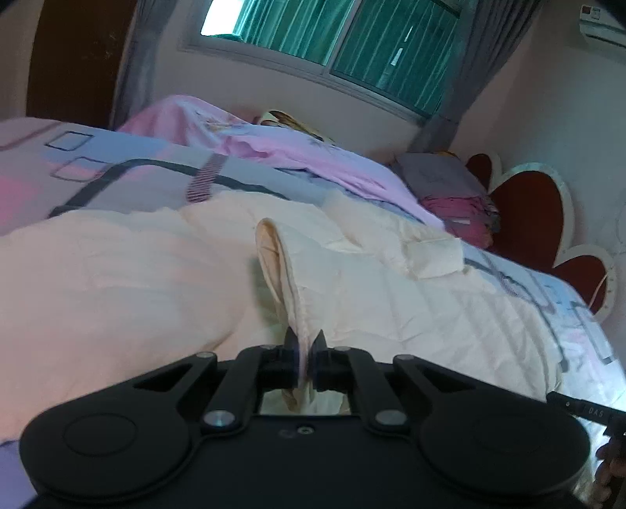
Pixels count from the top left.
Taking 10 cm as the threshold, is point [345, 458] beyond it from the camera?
No
